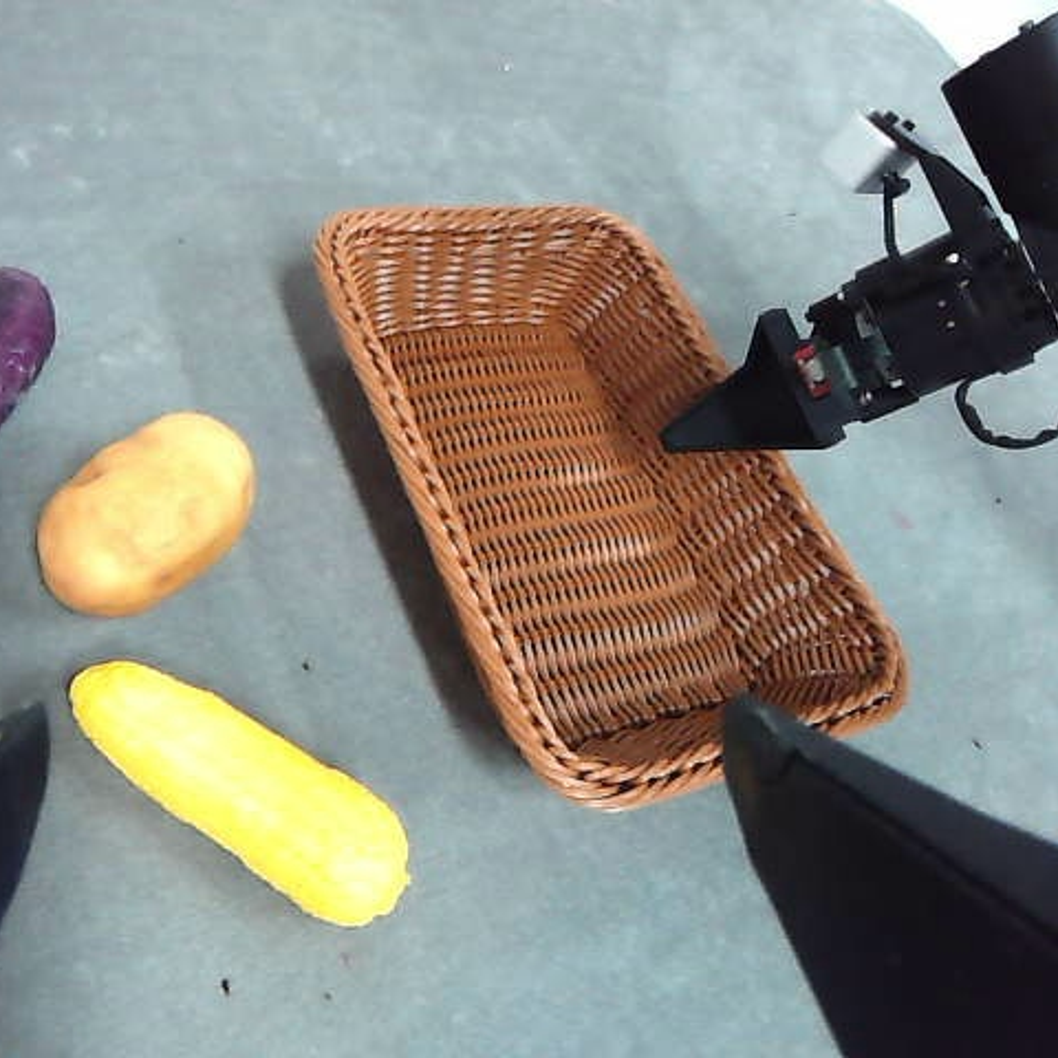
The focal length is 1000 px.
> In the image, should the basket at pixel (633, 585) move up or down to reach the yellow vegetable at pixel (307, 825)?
down
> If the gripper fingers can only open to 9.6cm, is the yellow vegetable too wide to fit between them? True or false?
false
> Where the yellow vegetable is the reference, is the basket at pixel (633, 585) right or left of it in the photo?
right
